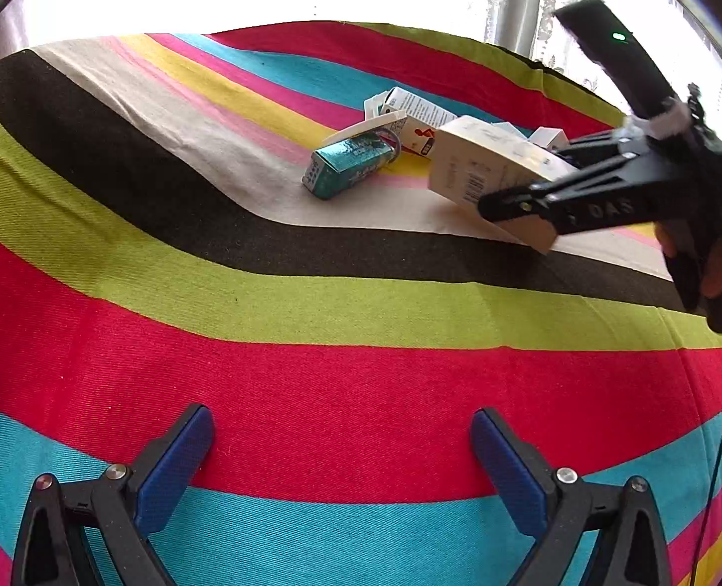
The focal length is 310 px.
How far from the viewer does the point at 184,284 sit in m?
0.129

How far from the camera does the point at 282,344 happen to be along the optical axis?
12.7cm

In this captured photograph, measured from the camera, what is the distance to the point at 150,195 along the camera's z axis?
0.124 metres

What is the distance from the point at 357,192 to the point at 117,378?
0.188 metres

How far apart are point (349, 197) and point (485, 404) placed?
15.8cm

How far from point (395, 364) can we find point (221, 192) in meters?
0.133

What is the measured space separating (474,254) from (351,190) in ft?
0.321

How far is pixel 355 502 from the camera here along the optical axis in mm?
87

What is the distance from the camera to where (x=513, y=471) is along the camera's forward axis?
0.071 meters

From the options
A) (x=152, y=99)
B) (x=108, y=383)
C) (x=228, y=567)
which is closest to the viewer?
(x=228, y=567)

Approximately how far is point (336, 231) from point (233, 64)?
0.212 metres

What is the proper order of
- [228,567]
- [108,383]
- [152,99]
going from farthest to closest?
1. [152,99]
2. [108,383]
3. [228,567]

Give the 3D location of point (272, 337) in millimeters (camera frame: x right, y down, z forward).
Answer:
(-38, 19, 129)

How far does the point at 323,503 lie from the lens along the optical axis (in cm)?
8.7

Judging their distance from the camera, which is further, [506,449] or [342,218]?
[342,218]

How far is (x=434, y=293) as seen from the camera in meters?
0.153

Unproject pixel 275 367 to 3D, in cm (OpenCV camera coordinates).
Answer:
(-3.5, 3.0, 11.9)

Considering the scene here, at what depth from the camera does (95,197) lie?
9.9 centimetres

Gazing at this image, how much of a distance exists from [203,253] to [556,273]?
0.701 ft

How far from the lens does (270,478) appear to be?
0.294 ft

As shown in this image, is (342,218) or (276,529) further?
(342,218)

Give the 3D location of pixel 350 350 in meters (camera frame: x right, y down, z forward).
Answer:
(-0.005, 0.024, 0.128)

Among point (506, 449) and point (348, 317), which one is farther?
point (348, 317)
